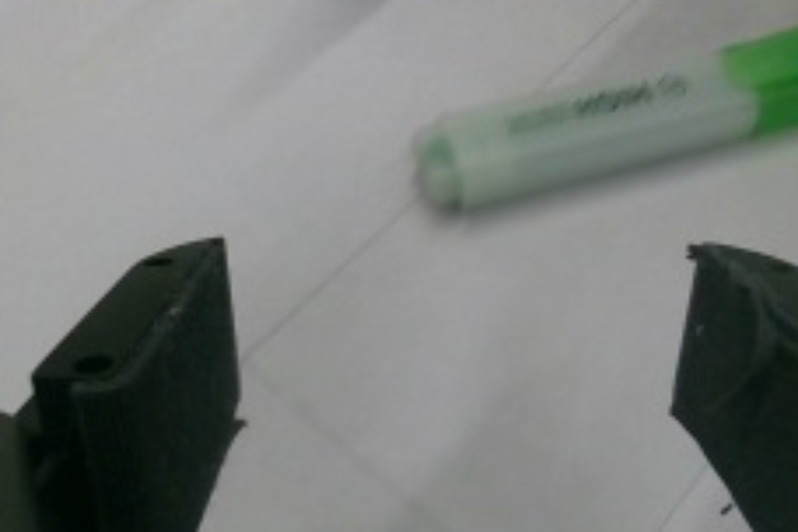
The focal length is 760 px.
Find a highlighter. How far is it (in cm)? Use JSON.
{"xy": [663, 110], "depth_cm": 18.1}
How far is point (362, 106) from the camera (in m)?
0.21
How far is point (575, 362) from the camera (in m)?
0.17
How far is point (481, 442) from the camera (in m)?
0.16
